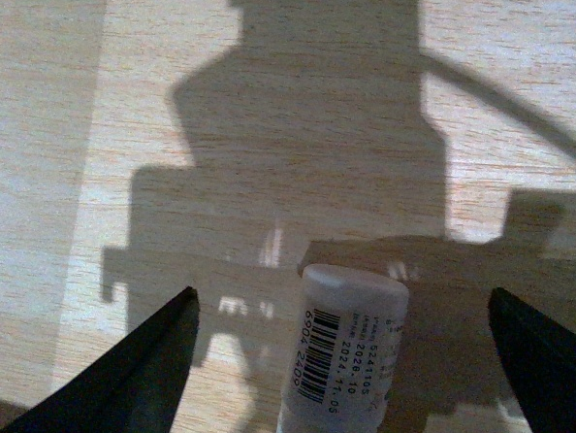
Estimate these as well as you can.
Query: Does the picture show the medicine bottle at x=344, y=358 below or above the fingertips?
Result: below
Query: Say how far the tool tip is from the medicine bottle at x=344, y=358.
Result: 14 mm
